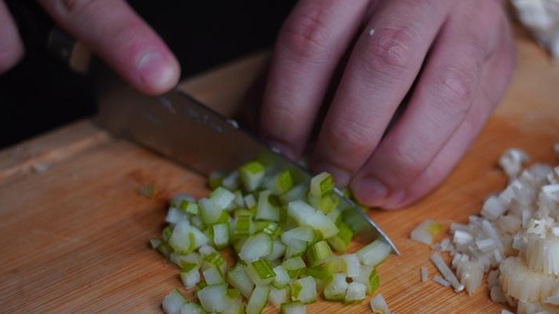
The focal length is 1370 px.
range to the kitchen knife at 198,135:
46.1 centimetres
